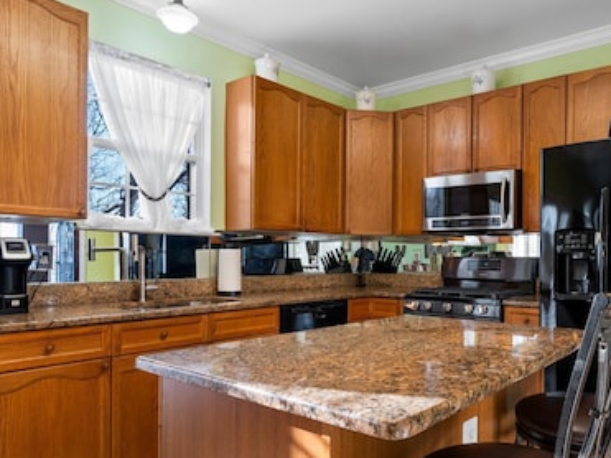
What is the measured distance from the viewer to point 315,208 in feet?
13.0

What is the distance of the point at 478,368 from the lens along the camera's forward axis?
1.11 m

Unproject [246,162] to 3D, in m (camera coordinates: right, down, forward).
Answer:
(-0.38, -0.45, 3.65)

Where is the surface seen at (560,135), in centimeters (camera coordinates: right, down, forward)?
(171, -63, 326)

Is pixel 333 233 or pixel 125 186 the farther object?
pixel 333 233

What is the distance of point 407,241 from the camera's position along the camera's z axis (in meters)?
4.39

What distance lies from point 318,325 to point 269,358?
2.21 m

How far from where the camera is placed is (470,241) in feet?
12.8

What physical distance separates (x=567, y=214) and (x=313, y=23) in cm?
212

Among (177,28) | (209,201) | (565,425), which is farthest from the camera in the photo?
(209,201)

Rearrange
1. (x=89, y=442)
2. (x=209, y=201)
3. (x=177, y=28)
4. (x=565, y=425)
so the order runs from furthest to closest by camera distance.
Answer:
(x=209, y=201) → (x=177, y=28) → (x=89, y=442) → (x=565, y=425)

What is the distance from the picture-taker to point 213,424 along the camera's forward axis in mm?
1246

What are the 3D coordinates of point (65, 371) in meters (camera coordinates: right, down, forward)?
(-1.04, 0.63, 2.39)

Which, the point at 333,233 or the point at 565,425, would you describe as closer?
the point at 565,425

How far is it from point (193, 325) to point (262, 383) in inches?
74.1

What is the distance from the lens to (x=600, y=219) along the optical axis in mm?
2501

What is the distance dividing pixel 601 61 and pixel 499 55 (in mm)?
755

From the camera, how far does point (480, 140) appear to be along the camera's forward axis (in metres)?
3.68

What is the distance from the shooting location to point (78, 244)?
307 centimetres

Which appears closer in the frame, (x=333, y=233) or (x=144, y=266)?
(x=144, y=266)

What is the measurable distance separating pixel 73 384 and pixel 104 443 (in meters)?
0.33

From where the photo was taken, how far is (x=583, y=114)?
3.17 m

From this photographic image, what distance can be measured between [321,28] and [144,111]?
1321 millimetres
